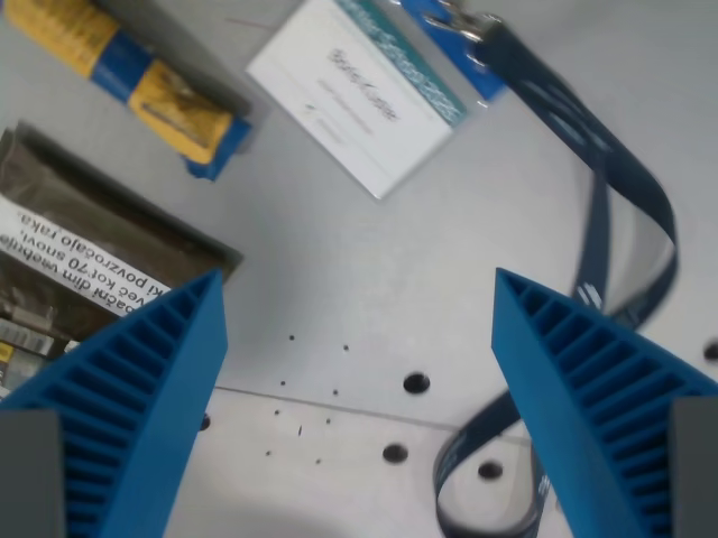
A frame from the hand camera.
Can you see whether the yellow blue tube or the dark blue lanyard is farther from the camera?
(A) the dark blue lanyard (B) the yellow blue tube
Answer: A
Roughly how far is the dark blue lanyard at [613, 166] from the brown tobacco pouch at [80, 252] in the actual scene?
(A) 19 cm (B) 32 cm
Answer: B
